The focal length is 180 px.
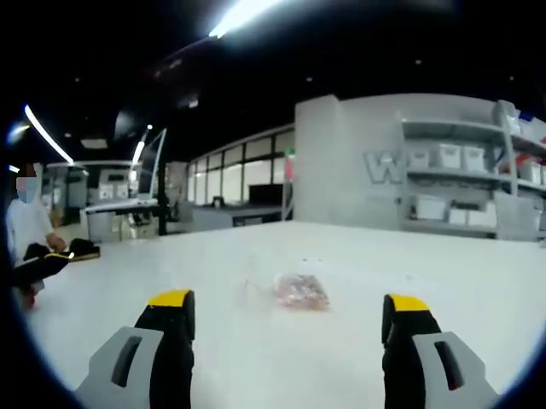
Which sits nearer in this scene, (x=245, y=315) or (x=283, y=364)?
(x=283, y=364)

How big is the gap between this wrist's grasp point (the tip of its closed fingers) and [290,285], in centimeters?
11.9

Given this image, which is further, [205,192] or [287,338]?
[205,192]

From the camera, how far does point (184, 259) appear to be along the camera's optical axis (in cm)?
37.2

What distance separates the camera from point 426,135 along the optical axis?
5.386ft

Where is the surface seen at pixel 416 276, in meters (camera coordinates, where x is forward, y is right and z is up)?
(0.283, 0.272, -0.132)

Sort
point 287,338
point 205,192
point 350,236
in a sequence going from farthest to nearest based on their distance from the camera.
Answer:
point 205,192, point 350,236, point 287,338

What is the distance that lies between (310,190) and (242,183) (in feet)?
7.613

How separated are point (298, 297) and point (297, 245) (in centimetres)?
34.9

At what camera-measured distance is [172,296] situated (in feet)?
0.289

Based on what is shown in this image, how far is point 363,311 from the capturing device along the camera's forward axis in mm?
202

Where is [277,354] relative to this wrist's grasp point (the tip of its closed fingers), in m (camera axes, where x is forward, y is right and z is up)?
(0.007, -0.018, -0.080)

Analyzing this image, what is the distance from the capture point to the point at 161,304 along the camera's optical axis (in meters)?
0.072

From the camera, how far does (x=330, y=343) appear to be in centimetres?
14.7

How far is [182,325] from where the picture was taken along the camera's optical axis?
0.207 ft

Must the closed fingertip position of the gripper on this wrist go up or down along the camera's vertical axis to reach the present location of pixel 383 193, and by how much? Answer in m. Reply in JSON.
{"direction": "up", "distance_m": 0.315}

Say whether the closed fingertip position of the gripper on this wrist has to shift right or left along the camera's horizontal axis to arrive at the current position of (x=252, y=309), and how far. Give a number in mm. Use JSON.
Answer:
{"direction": "left", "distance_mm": 54}

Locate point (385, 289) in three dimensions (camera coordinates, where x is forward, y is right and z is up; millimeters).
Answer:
(256, 172, -132)

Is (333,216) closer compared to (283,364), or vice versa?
(283,364)

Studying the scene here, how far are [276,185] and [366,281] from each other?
136.24 inches

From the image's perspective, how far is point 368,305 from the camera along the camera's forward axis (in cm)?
21.5

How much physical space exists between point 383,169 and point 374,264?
2.305 m

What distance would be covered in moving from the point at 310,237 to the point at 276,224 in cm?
36.9

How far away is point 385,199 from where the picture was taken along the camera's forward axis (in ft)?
7.321

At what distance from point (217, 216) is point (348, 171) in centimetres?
191.0

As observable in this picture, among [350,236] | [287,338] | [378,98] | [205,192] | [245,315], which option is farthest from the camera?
[205,192]

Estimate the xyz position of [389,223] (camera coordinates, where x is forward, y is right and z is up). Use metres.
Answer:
(2.198, 1.439, -0.153)
